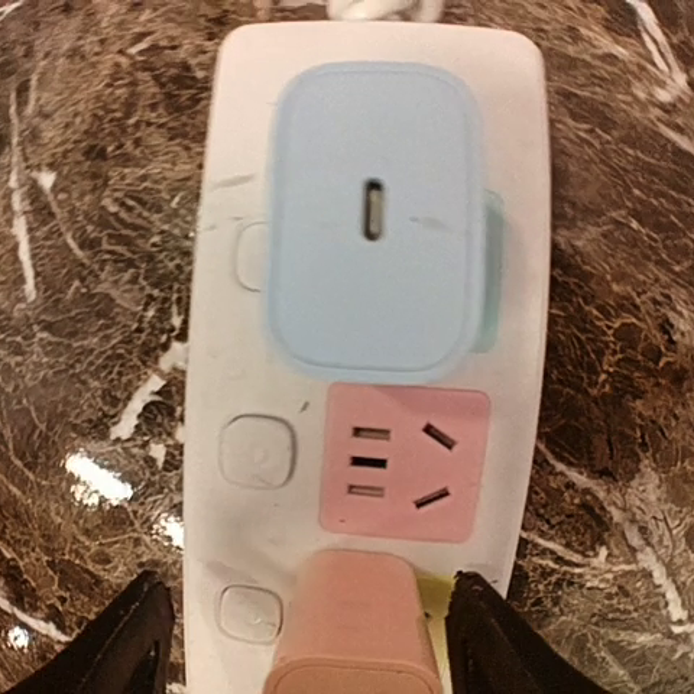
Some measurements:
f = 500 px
<question>How far is the plug displaced sideways from the gripper fingers?</question>
<answer>Right by 5 millimetres</answer>
<question>With depth held fixed, what translation aligns the gripper with the white power strip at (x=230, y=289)?</question>
<answer>Left by 18 millimetres, up by 53 millimetres</answer>
<question>Sideways and up-down adjustment to point the claw at the pink socket?</question>
<answer>Right by 19 millimetres, up by 22 millimetres</answer>
